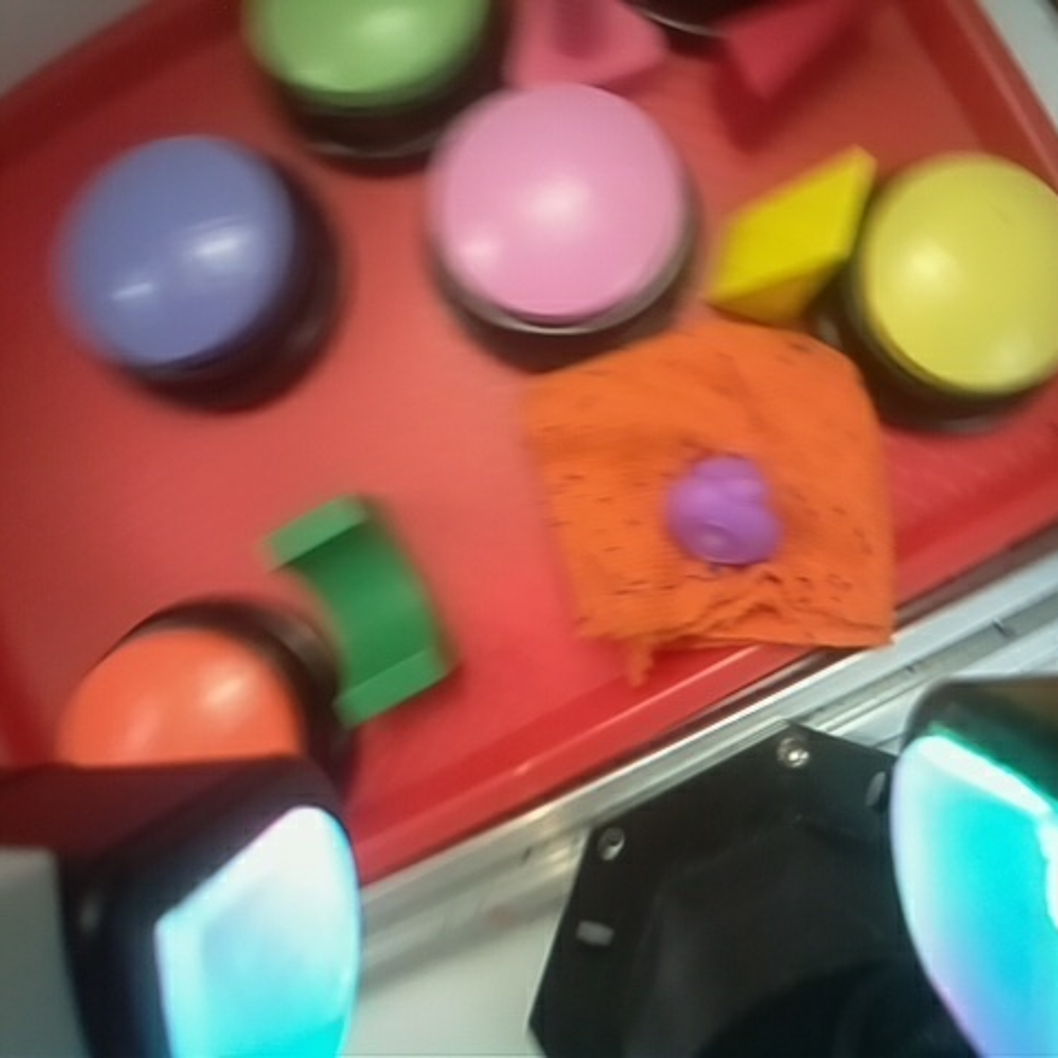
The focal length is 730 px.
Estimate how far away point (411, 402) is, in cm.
23.5
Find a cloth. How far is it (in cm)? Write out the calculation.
Location: (613, 441)
Edge pixels: (552, 515), (882, 470)
Size in pixels = sqrt((882 - 552)^2 + (515 - 470)^2) = 333 px
True size ≈ 9.8 cm
Distance from the camera = focal length * true size / size in pixels = 730 * 9.8 / 333 = 21.5 cm
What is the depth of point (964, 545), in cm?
22.7
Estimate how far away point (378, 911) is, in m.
0.22
